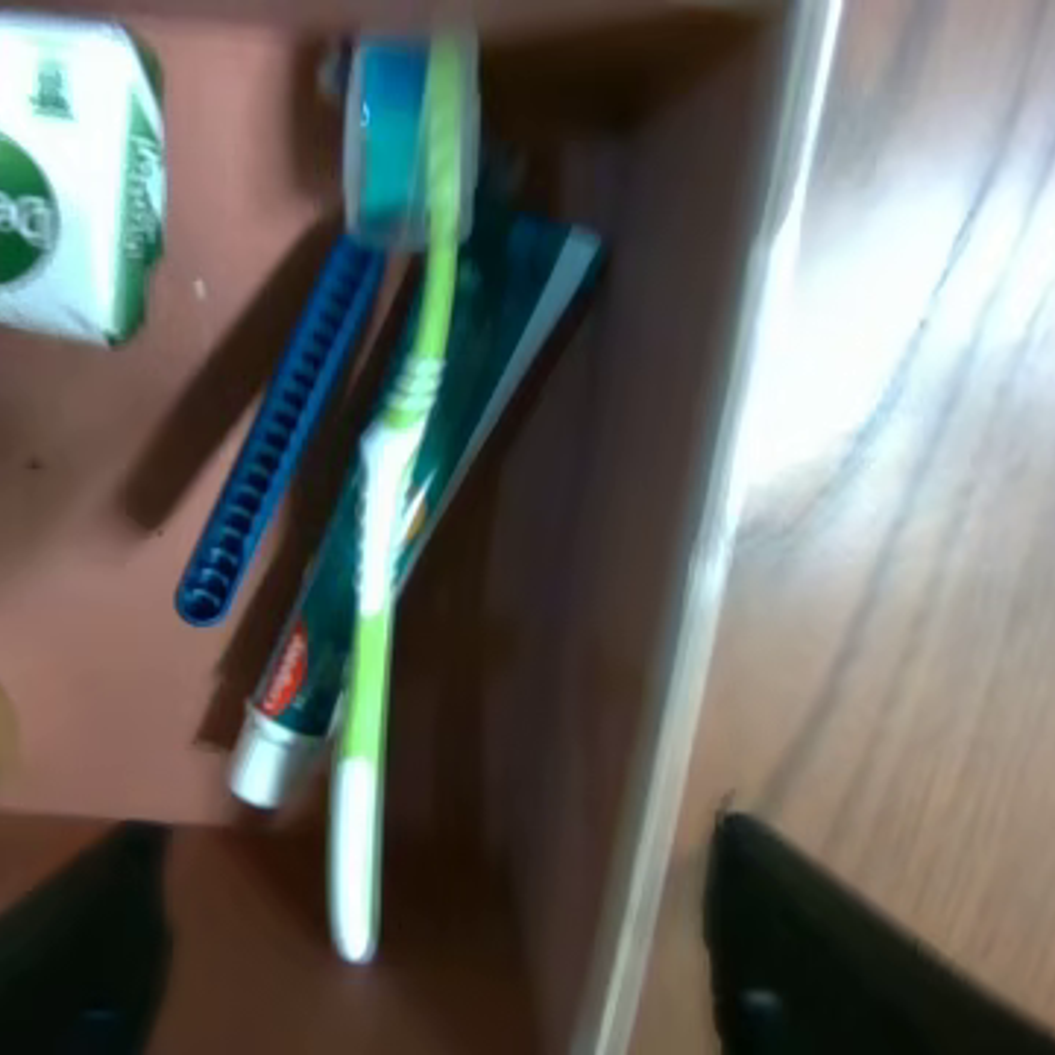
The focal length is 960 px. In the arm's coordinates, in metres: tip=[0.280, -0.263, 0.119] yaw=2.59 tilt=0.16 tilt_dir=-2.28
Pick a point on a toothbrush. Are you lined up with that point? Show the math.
Toothbrush: pixel (391, 441)
Where the gripper would land: (400, 556)
Offset right in the image ≈ -0.002 m
Offset up in the image ≈ 0.023 m
Image right, in the arm's axes = (cos(yaw), sin(yaw)) = (cos(2.59), sin(2.59)) = (-0.852, 0.524)
Image up, in the arm's axes = (-sin(yaw), cos(yaw)) = (-0.524, -0.852)
Move = offset right × image right + offset up × image up = -0.002 × (-0.852, 0.524) + 0.023 × (-0.524, -0.852) = (-0.010, -0.021) m
Goal = tip + move = (0.280, -0.263) + (-0.010, -0.021) = (0.270, -0.284) m
Length of the move = √((-0.010)² + (-0.021)²) = 0.023 m
Lined up (within 0.02 m)? 0.023 ≥ 0.02, so no
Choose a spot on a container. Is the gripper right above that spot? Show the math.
Container: pixel (613, 71)
Where the gripper would land: (400, 556)
Offset right in the image ≈ 0.041 m
Offset up in the image ≈ 0.092 m
Image right, in the arm's axes = (cos(yaw), sin(yaw)) = (cos(2.59), sin(2.59)) = (-0.852, 0.524)
Image up, in the arm's axes = (-sin(yaw), cos(yaw)) = (-0.524, -0.852)
Move = offset right × image right + offset up × image up = 0.041 × (-0.852, 0.524) + 0.092 × (-0.524, -0.852) = (-0.083, -0.057) m
Goal = tip + move = (0.280, -0.263) + (-0.083, -0.057) = (0.197, -0.320) m
Length of the move = √((-0.083)² + (-0.057)²) = 0.101 m
Lined up (within 0.02 m)? 0.101 ≥ 0.02, so no
